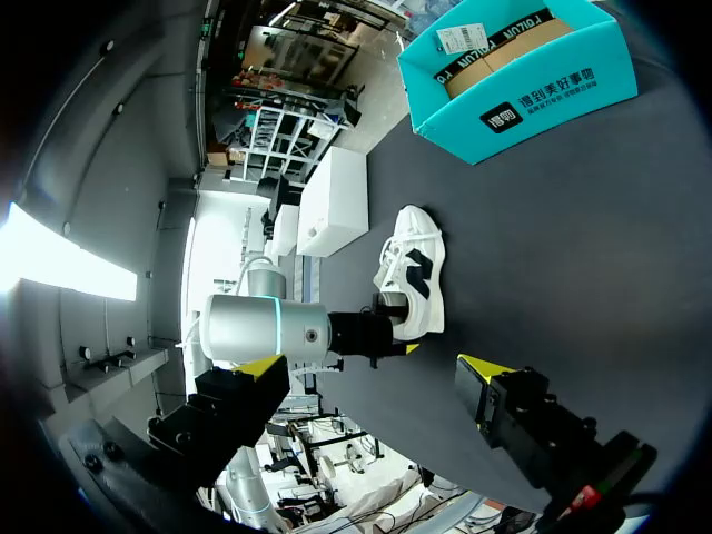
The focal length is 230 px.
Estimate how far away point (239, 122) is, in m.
2.463
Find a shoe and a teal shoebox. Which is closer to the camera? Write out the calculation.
Shoe: at (412, 258), depth ≈ 44.9 cm
Teal shoebox: at (468, 130), depth ≈ 30.0 cm
Depths: 30.0 < 44.9
Closer: teal shoebox
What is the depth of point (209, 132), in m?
3.272
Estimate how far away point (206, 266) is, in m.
3.914
